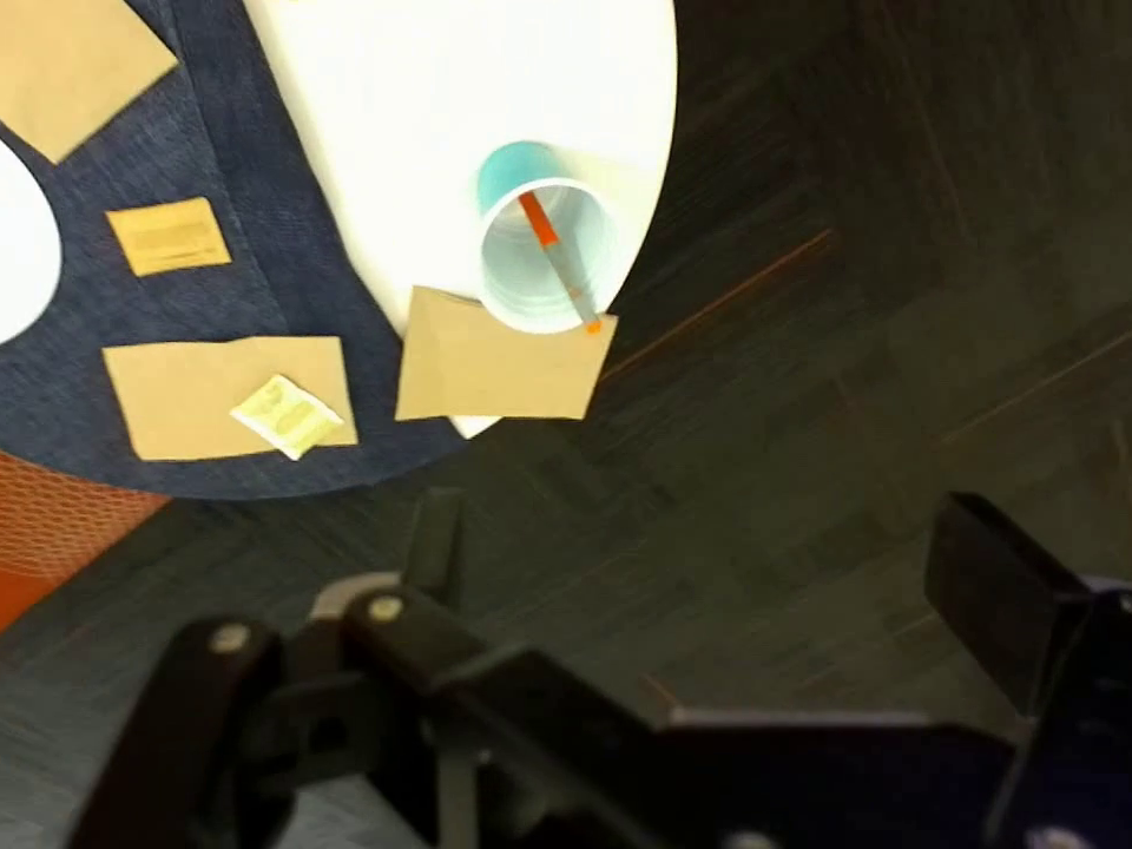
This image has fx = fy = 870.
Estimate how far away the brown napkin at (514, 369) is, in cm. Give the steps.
True size ≈ 16.1 cm
Opposite edges: (403, 352), (595, 382)
Apparent size = √((595 - 403)² + (382 - 352)²) = 194 px
Distance from the camera = focal length · true size / apparent size = 870 · 16.1 / 194 = 72.2 cm
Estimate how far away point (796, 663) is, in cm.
230.9
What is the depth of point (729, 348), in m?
1.637
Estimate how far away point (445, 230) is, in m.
0.610
